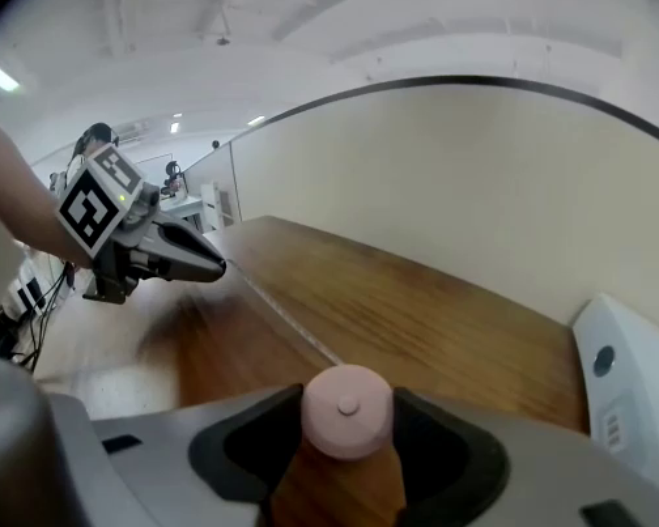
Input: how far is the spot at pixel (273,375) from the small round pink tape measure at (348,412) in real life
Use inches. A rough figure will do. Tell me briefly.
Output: That's roughly 3 inches.
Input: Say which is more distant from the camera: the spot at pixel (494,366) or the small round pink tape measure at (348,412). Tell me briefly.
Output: It would be the spot at pixel (494,366).
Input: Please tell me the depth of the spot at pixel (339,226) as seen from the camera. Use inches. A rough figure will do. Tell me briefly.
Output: That's 16 inches.
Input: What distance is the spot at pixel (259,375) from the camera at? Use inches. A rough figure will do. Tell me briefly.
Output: 5 inches or so.
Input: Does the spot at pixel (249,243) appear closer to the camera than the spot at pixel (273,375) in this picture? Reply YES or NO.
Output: NO.
